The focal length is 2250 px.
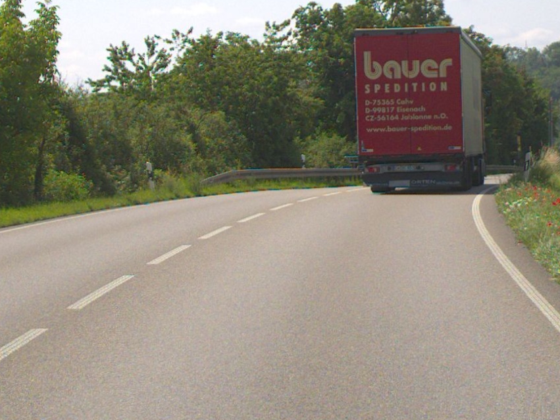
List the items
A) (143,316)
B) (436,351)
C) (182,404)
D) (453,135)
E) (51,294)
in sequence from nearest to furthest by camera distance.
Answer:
(182,404) < (436,351) < (143,316) < (51,294) < (453,135)

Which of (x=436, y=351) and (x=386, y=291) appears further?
(x=386, y=291)

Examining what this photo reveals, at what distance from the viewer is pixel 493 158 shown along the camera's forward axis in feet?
209

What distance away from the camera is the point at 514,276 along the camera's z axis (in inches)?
874

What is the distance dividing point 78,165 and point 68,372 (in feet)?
158

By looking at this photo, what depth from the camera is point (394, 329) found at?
16.5 metres

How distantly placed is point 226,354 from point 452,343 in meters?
1.68

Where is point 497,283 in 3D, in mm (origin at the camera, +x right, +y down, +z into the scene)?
(2054, 686, 21233)

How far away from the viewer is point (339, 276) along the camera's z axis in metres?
22.1

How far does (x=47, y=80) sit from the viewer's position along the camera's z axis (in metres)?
54.6

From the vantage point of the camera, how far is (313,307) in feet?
60.6

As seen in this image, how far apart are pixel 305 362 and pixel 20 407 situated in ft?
8.97

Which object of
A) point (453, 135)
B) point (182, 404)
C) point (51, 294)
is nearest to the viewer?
point (182, 404)

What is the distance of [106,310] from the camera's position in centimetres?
1823

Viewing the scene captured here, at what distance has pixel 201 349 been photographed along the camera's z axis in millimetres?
15061

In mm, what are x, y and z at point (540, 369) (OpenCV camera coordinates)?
(1625, 990, 14079)

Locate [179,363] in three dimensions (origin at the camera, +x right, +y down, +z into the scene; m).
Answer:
(-0.63, 0.96, 14.21)

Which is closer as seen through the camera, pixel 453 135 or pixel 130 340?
pixel 130 340

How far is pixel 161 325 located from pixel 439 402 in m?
5.13

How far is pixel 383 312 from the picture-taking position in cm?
1814

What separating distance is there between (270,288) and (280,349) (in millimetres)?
5606

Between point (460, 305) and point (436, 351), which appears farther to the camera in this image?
point (460, 305)

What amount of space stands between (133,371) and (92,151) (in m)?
49.5
